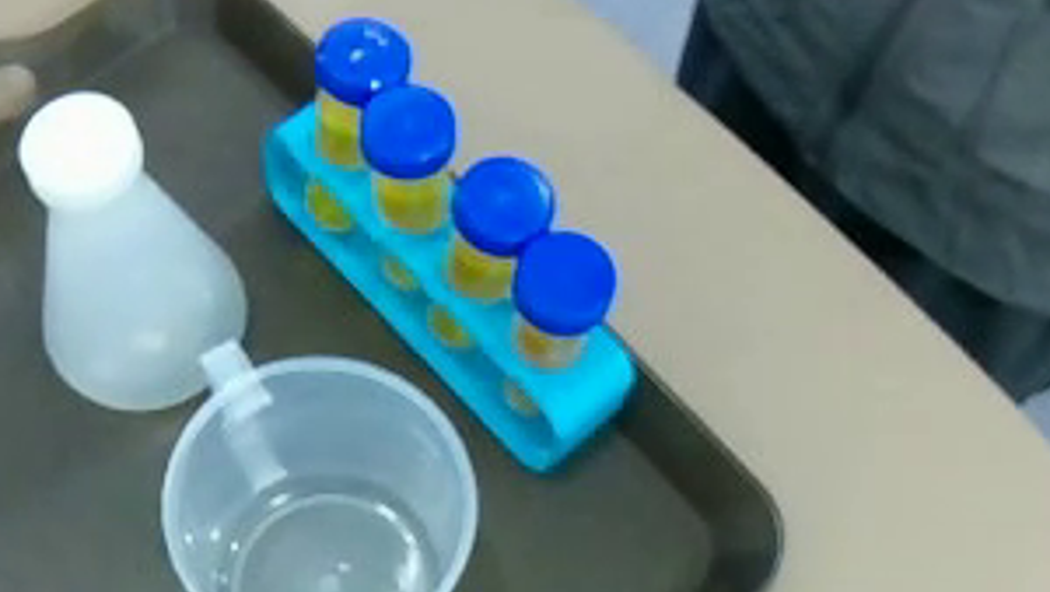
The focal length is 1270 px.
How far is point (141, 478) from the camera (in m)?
0.503
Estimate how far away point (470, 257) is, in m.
0.444
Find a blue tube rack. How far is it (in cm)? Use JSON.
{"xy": [575, 397], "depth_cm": 45.6}
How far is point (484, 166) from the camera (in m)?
0.418
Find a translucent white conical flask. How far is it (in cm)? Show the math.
Pixel: (141, 292)
Endpoints: (47, 261), (210, 239)
Span in pixels = sqrt((210 - 47)^2 + (261 - 239)^2) = 164 px
Actual span ≈ 6.1 cm
Distance from the camera = focal length * actual span / span in pixels = 1270 * 6.1 / 164 = 47.2 cm
